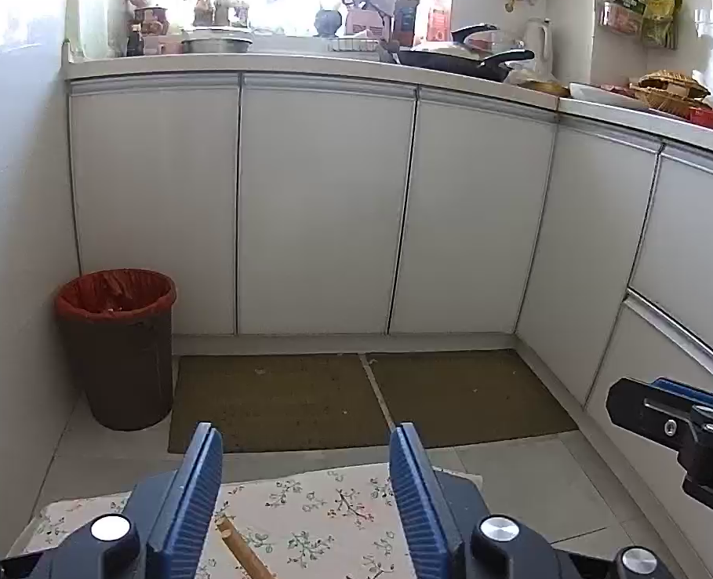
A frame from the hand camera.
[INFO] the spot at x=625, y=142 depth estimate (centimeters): 92.5
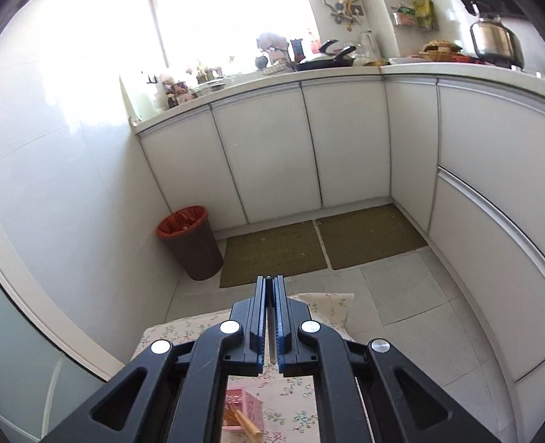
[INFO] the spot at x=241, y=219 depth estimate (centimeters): 119.9
